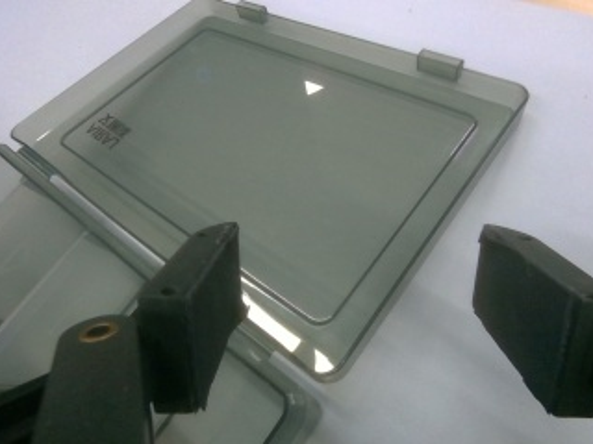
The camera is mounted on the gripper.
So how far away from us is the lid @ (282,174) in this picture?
About 18.7 centimeters.

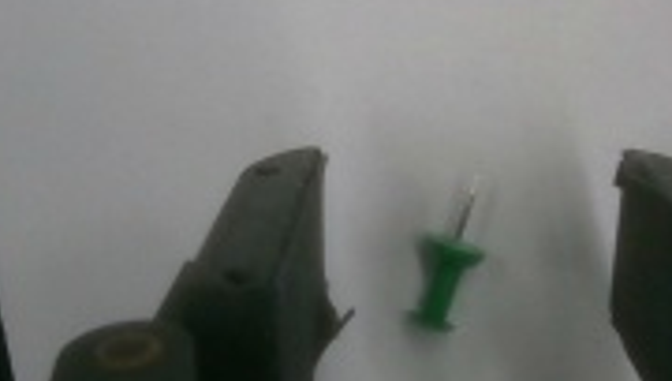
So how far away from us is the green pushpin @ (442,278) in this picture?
About 12.1 centimeters.

